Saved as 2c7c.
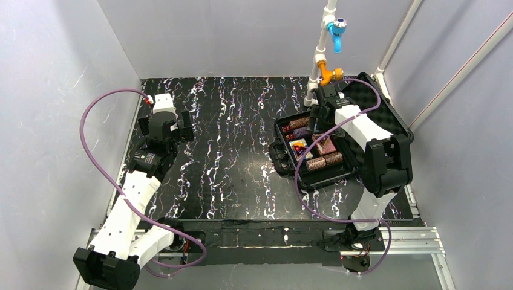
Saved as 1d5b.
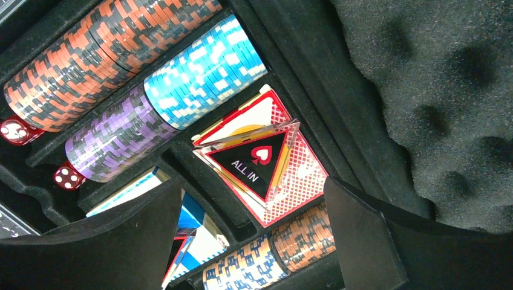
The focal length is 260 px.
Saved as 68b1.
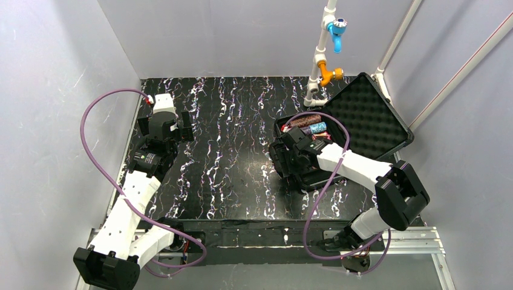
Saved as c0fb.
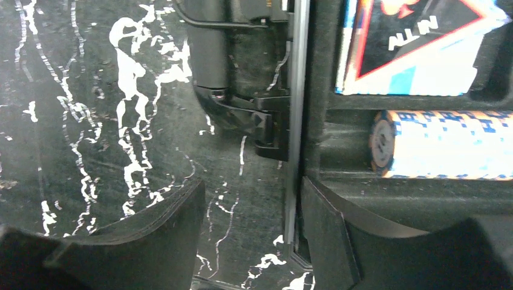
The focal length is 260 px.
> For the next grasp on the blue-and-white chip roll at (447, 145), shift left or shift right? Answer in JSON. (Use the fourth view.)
{"result": "right"}
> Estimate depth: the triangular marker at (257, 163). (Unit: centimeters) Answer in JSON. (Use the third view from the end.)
{"result_cm": 17.9}
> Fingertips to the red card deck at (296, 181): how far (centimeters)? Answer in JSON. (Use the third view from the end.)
{"result_cm": 5.6}
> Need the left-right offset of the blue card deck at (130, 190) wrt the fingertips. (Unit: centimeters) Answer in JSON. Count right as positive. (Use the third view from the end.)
{"right_cm": -8.9}
